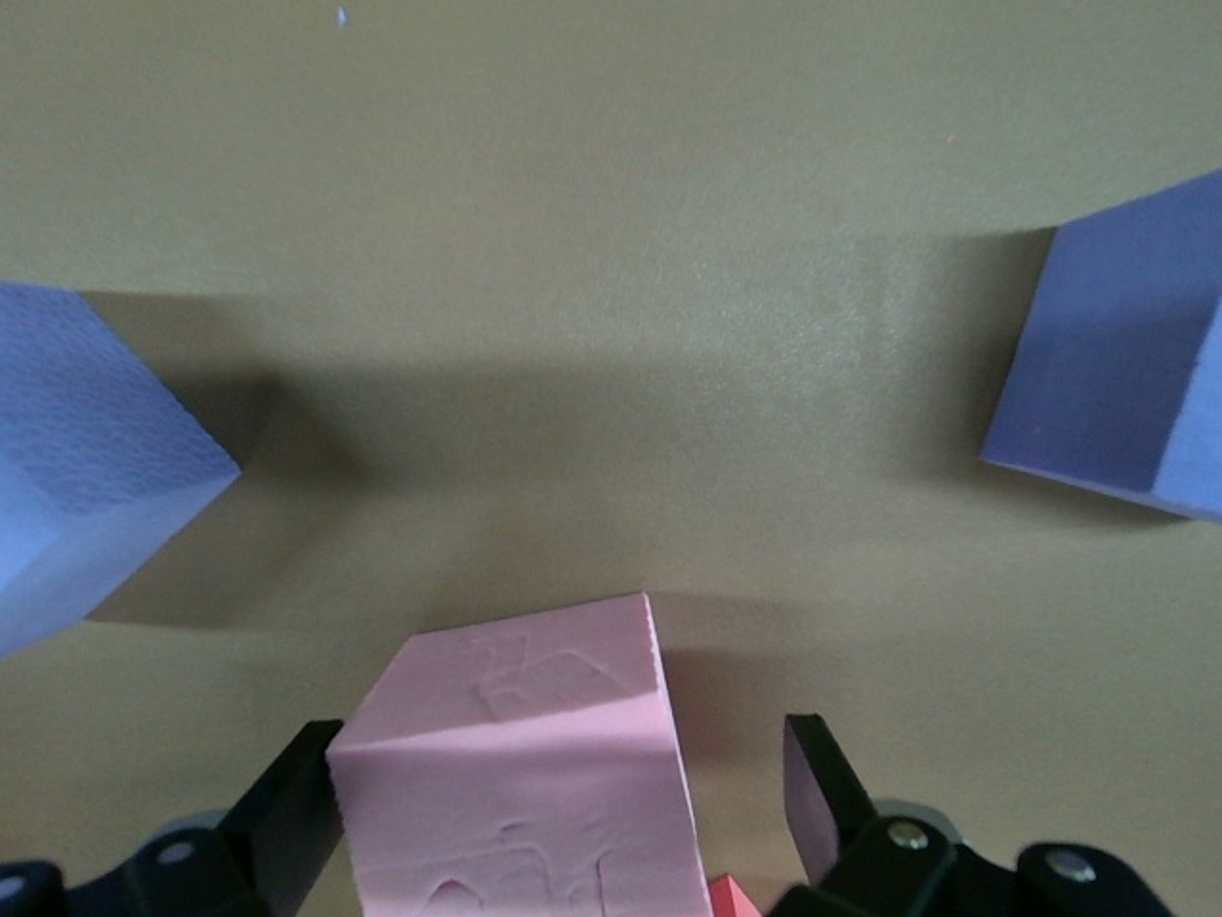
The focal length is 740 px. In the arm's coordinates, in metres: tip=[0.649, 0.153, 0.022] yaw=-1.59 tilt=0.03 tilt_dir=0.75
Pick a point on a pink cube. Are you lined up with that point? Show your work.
Pink cube: at (518, 772)
Where the gripper would land: (566, 730)
Error right in the picture: about -0.005 m
Error up in the picture: about 0.009 m, after correcting for the viewing angle (in raw pixels, the point is below the landing spot)
Picture right, in the arm's axes = (cos(yaw), sin(yaw)) = (cos(-1.59), sin(-1.59)) = (-0.019, -1.000)
Picture up, in the arm's axes = (-sin(yaw), cos(yaw)) = (1.000, -0.019)
Move = error right * picture right + error up * picture up = -0.005 * (-0.019, -1.000) + 0.009 * (1.000, -0.019) = (0.009, 0.005) m
Target = tip + move = (0.649, 0.153) + (0.009, 0.005) = (0.658, 0.158) m
Length of the move = sqrt(0.009^2 + 0.005^2) = 0.010 m
Lined up (within 0.02 m)? 0.010 < 0.02, so yes
